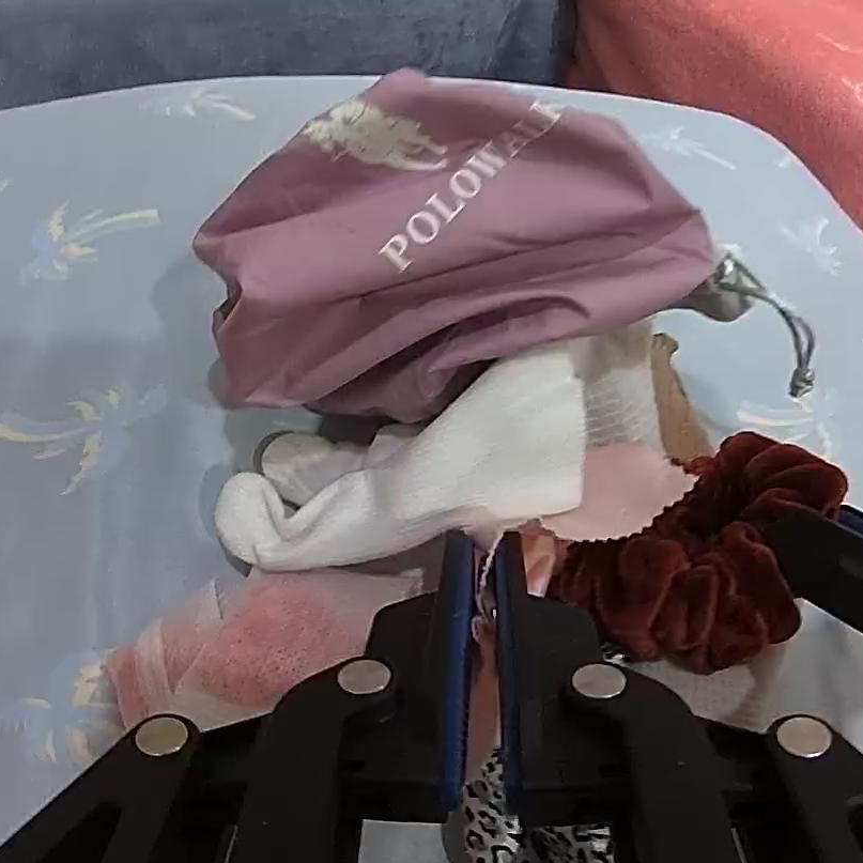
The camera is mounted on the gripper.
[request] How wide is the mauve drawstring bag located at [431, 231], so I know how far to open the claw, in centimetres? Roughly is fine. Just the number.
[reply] 6
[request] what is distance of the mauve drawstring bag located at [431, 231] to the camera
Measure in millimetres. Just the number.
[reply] 124
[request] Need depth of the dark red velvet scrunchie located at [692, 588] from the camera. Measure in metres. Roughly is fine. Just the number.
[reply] 0.13
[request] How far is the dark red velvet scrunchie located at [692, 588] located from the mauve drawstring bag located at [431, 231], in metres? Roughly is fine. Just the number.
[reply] 0.09
